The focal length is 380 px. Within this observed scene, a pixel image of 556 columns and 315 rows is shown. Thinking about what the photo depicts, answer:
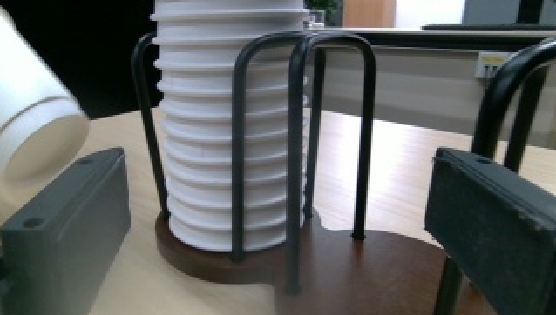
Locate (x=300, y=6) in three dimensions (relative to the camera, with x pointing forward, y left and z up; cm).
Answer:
(19.4, -1.1, 7.8)

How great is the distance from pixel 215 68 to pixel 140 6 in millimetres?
1325

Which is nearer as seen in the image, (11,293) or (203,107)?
(11,293)

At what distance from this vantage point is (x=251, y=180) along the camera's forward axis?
0.197 meters

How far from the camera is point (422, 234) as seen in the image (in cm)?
26.3

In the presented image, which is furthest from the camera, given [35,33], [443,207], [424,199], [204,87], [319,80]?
[35,33]

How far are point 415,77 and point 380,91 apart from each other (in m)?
0.146

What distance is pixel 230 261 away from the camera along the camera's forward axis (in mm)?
206

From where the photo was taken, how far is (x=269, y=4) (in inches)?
6.92

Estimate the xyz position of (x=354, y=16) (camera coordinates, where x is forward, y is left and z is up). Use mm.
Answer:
(4389, -871, 1627)

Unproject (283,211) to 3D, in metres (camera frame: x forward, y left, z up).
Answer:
(0.213, -0.002, -0.030)

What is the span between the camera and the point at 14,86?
196mm

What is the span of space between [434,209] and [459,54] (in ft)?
4.722

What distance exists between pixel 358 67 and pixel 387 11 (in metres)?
2.974

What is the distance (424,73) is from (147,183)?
1345mm

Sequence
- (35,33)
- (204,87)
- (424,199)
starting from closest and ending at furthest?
(204,87) < (424,199) < (35,33)

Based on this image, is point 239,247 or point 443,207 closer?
point 443,207

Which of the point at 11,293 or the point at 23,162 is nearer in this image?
the point at 11,293

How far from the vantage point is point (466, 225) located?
88 mm

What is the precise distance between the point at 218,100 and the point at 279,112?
32 millimetres

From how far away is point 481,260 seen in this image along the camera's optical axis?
0.084 m

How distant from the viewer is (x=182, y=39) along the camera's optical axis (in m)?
0.176

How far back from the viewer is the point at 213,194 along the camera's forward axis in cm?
20.0
